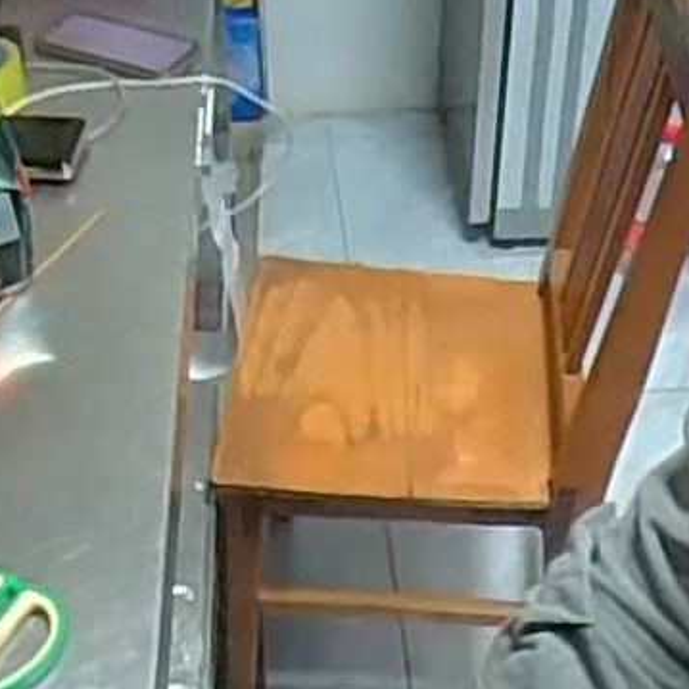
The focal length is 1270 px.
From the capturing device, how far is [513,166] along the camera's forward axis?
229.8 cm

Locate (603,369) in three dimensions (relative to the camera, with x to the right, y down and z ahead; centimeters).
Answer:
(25.1, 2.4, 122.9)

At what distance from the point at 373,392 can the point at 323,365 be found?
6.8cm

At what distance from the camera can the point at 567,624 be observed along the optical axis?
17.40 inches

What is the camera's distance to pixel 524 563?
1618 millimetres

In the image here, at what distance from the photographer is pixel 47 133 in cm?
122.3

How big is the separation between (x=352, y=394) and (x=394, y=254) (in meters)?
1.184

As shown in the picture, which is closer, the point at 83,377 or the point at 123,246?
the point at 83,377

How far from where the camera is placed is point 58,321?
1.011 m

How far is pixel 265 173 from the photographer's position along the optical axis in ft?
9.014

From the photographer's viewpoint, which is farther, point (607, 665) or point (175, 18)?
point (175, 18)

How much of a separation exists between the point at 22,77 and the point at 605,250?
2.005ft

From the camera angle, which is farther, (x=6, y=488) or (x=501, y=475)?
(x=501, y=475)

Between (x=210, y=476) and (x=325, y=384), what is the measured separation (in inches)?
7.10

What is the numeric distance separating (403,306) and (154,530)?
2.310ft

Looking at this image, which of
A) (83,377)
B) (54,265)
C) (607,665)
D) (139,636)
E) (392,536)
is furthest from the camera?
(392,536)

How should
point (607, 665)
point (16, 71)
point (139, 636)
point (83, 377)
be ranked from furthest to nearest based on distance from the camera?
point (16, 71) → point (83, 377) → point (139, 636) → point (607, 665)

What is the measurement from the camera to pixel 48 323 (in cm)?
100.8

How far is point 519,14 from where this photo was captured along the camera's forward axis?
82.22 inches

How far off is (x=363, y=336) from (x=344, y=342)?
0.024 meters

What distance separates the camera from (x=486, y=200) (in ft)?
7.632

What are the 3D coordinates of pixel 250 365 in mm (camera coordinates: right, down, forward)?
(-105, 24, 1427)

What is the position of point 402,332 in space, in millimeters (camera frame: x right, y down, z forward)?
(67, -13, 1476)
